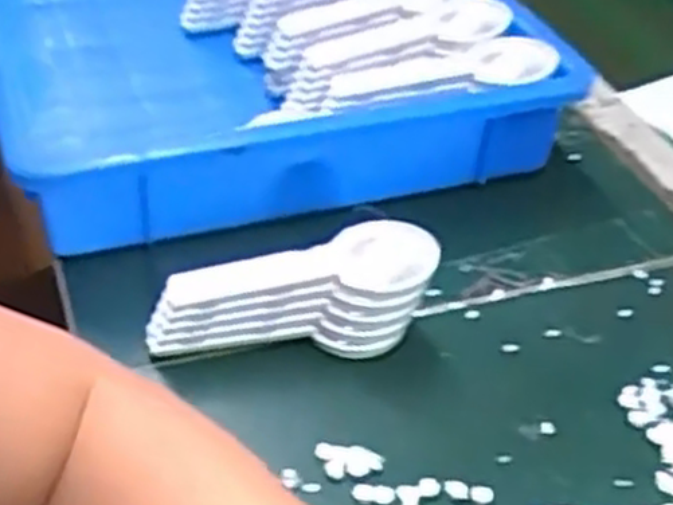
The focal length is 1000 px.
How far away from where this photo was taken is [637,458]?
1.682 feet

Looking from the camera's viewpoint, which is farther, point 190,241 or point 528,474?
point 190,241

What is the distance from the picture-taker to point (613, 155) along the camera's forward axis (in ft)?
2.412

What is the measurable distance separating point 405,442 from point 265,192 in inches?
7.95

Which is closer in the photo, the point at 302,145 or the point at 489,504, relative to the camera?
the point at 489,504

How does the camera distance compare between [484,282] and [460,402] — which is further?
[484,282]

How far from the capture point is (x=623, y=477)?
50.2 cm

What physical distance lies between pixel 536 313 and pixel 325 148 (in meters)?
0.162

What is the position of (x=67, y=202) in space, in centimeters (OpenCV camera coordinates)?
(-15.4, -2.9, 56.6)

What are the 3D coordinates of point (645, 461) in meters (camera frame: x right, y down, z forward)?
(0.157, 0.107, 0.510)

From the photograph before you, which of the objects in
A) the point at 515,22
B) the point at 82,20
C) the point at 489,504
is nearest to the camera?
the point at 489,504

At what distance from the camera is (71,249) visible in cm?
59.0

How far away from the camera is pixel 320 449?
19.41 inches

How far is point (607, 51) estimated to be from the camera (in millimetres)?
1047

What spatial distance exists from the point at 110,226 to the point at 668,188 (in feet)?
1.273

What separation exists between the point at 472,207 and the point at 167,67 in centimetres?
31.2

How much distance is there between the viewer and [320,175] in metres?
0.630

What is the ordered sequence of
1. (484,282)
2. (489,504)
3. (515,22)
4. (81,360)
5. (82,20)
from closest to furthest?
(81,360) → (489,504) → (484,282) → (515,22) → (82,20)

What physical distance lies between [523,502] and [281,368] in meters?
0.150

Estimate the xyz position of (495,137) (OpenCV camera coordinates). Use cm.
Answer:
(9.9, -7.2, 64.0)

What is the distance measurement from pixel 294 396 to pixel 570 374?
15.7 cm

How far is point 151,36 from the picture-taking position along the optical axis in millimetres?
869

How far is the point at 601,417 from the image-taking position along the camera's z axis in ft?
1.747
